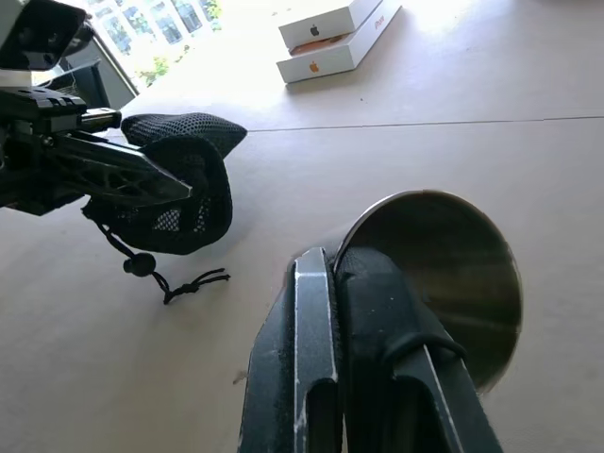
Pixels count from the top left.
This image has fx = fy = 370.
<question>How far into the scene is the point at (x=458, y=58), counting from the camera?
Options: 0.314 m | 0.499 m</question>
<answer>0.314 m</answer>
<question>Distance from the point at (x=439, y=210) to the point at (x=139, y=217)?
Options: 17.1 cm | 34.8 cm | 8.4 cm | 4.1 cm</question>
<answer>17.1 cm</answer>
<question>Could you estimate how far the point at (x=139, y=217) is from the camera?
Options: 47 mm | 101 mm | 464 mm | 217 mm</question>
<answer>217 mm</answer>
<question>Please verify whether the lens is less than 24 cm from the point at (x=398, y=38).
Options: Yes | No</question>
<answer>No</answer>
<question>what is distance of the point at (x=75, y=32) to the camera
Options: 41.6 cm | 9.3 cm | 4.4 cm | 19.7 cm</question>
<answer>19.7 cm</answer>
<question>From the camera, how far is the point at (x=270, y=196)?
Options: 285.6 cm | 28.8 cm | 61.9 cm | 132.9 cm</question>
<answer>28.8 cm</answer>
